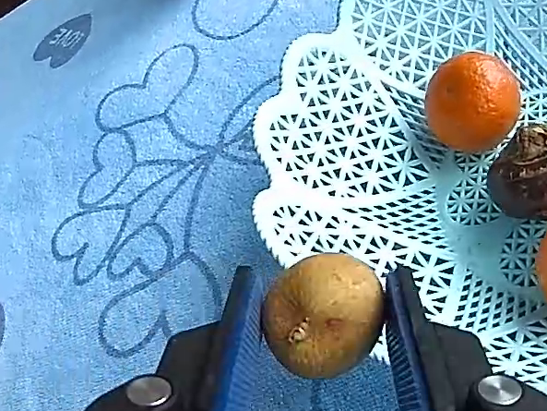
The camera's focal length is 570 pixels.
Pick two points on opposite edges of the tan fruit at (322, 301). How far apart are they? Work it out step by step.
Real size ≈ 2.7 cm
Endpoints: (322, 254), (322, 379)
Size in pixels = 379 − 254 = 125 px
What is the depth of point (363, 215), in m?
0.206
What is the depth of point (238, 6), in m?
0.367
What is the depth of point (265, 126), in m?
0.202
